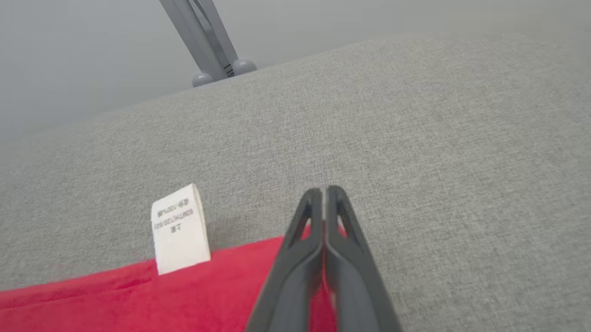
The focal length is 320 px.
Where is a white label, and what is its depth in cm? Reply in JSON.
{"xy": [180, 229], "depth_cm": 12.8}
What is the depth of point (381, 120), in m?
0.191
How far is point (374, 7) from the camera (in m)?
0.521
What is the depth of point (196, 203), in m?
0.132
